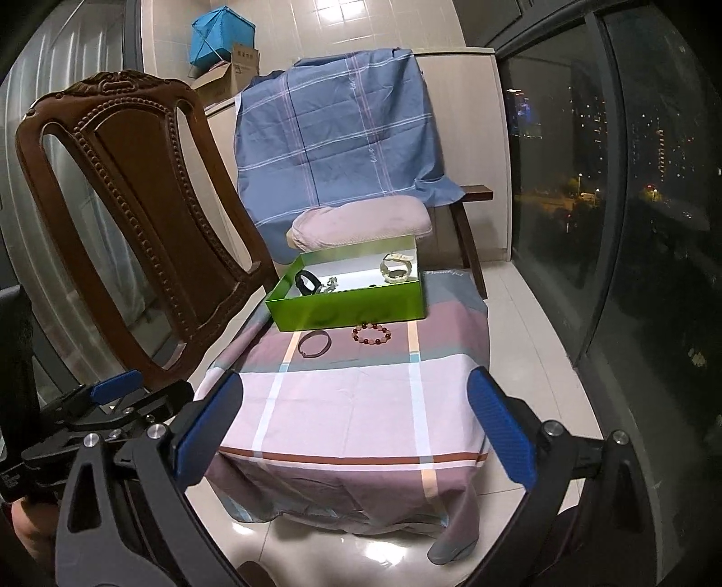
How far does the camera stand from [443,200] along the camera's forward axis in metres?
1.01

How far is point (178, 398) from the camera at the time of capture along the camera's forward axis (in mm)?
133

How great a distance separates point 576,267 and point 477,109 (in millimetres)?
813

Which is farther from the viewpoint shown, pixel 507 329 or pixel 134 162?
pixel 507 329

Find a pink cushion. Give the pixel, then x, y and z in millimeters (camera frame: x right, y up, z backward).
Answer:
[361, 221], at (13, 191, -726)

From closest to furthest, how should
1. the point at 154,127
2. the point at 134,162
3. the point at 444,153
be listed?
the point at 134,162 → the point at 154,127 → the point at 444,153

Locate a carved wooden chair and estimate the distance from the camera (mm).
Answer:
(136,217), 312 mm

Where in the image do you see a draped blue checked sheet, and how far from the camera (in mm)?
(339, 131), 1097 mm

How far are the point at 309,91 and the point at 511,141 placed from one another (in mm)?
961

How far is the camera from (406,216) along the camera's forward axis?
0.70m

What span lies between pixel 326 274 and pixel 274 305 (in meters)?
0.21

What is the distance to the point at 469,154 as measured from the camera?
3.592ft

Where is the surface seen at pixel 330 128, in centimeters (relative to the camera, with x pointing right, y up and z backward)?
(-11.7, 74.4, -109.0)

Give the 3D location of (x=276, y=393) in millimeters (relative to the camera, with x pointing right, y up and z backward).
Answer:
(-121, -150, -386)

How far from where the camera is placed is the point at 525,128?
885mm

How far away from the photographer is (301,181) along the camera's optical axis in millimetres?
1191

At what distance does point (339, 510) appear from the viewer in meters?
0.33

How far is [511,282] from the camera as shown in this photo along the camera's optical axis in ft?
3.94

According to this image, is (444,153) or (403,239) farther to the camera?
(444,153)

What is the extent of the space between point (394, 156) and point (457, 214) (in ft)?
1.26
